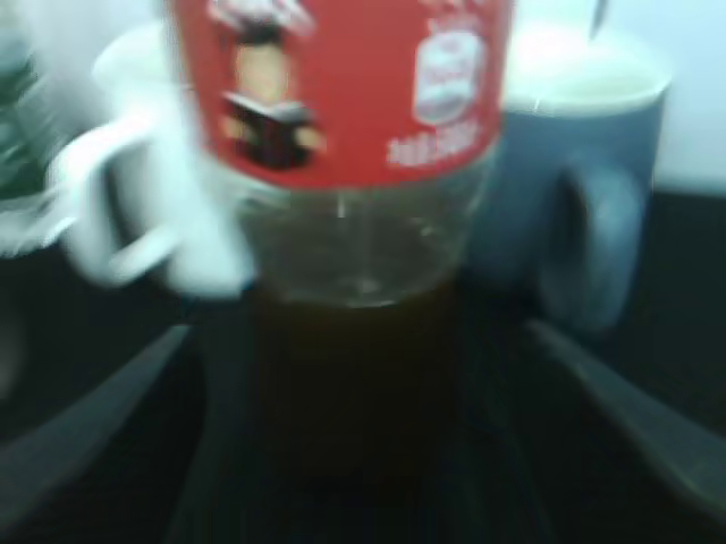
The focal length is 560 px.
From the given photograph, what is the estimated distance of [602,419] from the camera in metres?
0.082

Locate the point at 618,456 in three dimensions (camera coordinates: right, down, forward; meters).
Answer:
(0.035, 0.028, 0.077)

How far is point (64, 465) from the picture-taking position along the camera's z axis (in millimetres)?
72

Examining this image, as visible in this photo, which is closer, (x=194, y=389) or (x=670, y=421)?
(x=670, y=421)

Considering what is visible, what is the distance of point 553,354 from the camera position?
3.96 inches

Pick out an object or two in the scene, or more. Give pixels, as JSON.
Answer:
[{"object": "blue-grey mug", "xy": [579, 193]}, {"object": "cola", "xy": [346, 227]}]

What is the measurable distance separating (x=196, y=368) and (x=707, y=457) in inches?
3.56

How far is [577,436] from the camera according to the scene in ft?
0.295

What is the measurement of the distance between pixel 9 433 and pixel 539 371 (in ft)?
0.702

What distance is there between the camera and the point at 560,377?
9.6cm

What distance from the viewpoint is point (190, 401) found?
112 mm

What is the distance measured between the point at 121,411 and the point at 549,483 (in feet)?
0.247

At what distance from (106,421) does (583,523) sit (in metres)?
0.076

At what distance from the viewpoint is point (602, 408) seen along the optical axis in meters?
0.083

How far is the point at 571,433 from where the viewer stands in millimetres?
93

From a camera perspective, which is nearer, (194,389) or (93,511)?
(93,511)

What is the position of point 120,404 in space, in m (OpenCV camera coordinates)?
(-0.039, 0.024, 0.088)
